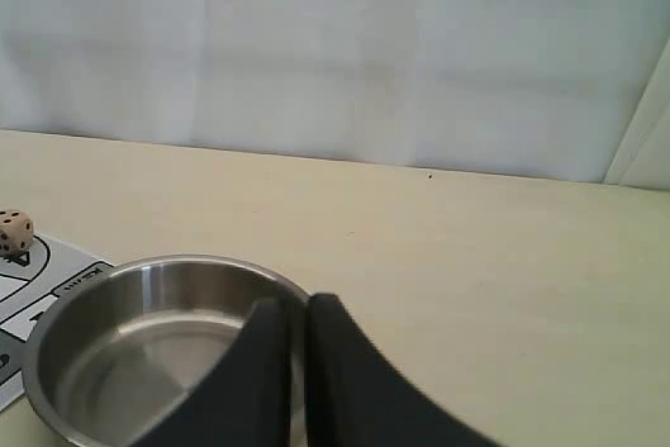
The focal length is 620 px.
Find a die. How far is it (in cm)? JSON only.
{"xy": [8, 234], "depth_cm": 49.8}
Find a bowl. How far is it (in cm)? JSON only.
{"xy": [128, 342], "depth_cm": 42.4}
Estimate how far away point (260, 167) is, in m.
0.69
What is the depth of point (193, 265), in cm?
44.4
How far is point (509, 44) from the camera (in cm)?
65.4
